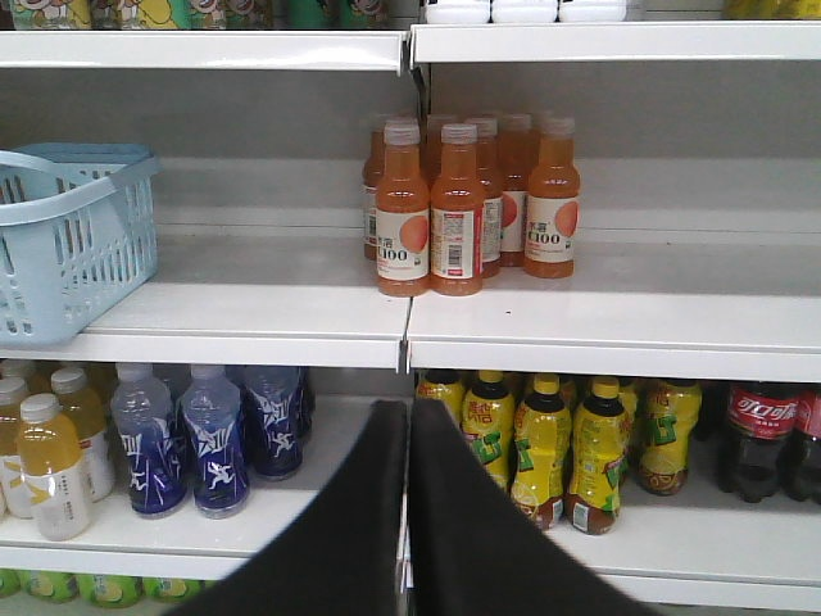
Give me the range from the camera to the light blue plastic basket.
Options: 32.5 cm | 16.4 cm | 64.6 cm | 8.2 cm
64.6 cm
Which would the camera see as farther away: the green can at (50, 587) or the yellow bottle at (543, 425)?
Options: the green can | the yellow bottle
the green can
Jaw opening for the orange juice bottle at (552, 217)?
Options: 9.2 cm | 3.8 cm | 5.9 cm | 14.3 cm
5.9 cm
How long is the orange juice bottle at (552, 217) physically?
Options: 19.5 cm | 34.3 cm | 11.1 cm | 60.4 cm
19.5 cm
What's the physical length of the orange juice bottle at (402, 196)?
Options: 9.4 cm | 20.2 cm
20.2 cm
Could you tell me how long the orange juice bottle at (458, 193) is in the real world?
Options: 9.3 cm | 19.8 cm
19.8 cm
